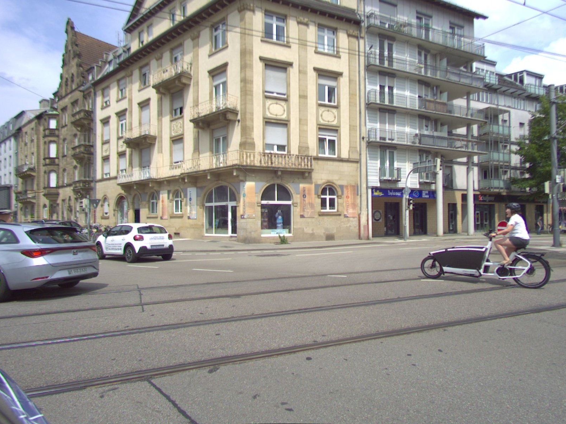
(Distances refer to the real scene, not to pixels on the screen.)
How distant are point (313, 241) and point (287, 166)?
518cm

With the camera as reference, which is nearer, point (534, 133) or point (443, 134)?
point (443, 134)

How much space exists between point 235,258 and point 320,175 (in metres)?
11.1

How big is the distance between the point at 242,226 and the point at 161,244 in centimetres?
929

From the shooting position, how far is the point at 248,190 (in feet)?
71.6

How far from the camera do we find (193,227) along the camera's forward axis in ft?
83.3

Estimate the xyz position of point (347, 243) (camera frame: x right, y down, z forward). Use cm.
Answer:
(423, 198, 2292)

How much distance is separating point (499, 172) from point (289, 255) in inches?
1284

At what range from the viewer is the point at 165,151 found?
28.1m

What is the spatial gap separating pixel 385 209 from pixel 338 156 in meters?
9.75

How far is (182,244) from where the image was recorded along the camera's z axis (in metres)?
13.6

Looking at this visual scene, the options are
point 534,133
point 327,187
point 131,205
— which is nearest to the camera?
point 327,187

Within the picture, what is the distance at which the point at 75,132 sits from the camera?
1611 inches

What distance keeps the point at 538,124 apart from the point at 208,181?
1306 inches

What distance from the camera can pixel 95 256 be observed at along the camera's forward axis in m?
6.77

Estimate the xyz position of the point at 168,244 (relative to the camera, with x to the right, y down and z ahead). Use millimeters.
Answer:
(-4216, 1176, 13121)

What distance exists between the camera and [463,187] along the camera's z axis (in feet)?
117

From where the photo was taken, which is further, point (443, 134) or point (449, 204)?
point (449, 204)

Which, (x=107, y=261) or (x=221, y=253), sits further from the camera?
(x=221, y=253)

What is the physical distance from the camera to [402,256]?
13.8 m

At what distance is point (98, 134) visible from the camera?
120 feet

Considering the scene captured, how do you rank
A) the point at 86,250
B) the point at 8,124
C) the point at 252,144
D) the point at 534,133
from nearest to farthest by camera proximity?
the point at 86,250 < the point at 252,144 < the point at 534,133 < the point at 8,124

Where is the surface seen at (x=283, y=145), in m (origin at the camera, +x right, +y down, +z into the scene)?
(0.06, -4.33, 23.63)
